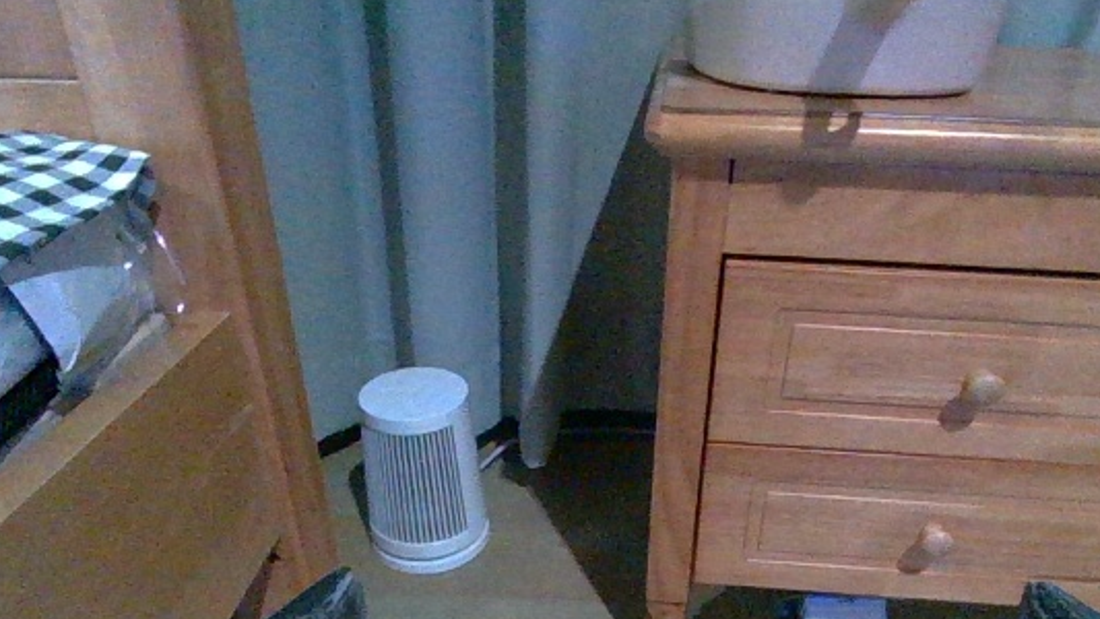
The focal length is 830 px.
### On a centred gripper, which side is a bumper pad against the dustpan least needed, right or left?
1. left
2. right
1.

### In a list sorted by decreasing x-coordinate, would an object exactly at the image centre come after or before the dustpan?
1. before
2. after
2.

